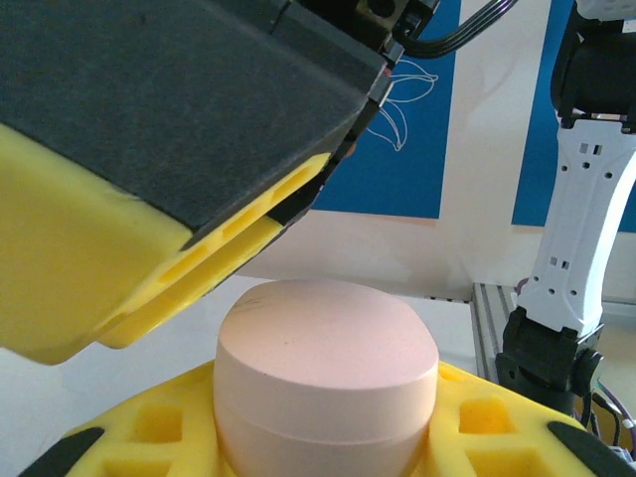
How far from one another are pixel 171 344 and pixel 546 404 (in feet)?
1.652

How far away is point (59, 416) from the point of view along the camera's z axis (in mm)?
474

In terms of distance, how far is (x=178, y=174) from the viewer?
0.171 ft

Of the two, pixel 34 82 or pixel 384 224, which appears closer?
pixel 34 82

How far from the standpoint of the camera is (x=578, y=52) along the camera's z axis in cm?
32.0

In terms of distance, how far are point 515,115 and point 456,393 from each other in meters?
0.660

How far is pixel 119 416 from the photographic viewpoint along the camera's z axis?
0.067 m

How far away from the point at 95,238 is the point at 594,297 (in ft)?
1.406

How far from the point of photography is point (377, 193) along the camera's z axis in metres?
0.734

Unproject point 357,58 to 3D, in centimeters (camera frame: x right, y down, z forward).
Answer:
(0.6, -3.0, 6.5)

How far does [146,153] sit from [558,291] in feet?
1.331

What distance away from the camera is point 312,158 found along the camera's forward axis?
0.064 m

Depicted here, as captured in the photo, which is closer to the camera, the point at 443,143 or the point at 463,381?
the point at 463,381

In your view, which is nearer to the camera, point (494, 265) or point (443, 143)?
point (443, 143)

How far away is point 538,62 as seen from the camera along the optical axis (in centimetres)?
58.8

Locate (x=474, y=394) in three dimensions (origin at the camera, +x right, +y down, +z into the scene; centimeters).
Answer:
(3.0, 3.0, 7.4)

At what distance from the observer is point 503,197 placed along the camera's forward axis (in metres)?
0.676

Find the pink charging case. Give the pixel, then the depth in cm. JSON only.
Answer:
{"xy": [328, 368], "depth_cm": 6.4}
